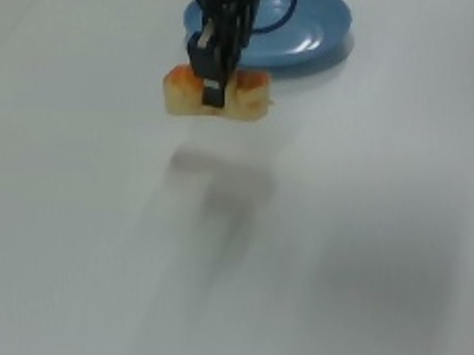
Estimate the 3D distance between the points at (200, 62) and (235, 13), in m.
0.06
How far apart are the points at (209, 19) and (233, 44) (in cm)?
4.3
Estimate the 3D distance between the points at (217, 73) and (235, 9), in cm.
6.3
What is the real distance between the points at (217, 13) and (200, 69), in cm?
6.3
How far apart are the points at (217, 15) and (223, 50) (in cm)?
4.6
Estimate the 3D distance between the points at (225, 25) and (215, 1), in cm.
3.0
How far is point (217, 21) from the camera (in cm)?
116.5
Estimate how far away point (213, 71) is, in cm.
119.0
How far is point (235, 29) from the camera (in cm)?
118.7
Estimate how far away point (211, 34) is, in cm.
116.8
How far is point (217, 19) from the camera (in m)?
1.17
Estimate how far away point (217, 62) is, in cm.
118.5
